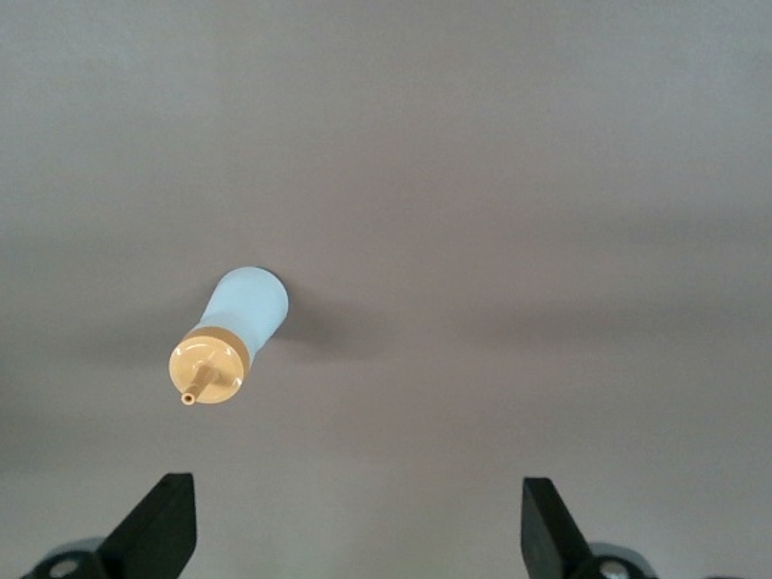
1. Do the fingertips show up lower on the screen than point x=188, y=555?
No.
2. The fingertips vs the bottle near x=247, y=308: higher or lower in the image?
Lower.
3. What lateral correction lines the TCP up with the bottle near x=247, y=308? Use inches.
Left by 4.4 in.
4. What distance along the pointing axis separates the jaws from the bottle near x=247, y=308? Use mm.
Around 294 mm.
